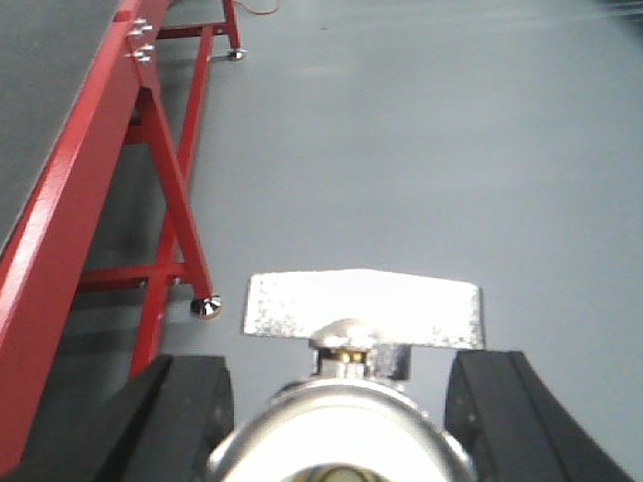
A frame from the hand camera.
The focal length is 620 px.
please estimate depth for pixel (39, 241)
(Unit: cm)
Roughly 65.0 cm

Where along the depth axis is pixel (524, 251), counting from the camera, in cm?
Roughly 163.8 cm

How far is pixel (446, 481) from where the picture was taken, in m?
Roughly 0.105 m

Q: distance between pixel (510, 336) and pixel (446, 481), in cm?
Roughly 142.3 cm

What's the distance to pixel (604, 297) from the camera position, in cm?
Roughly 152.4 cm

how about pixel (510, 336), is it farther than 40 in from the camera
Yes

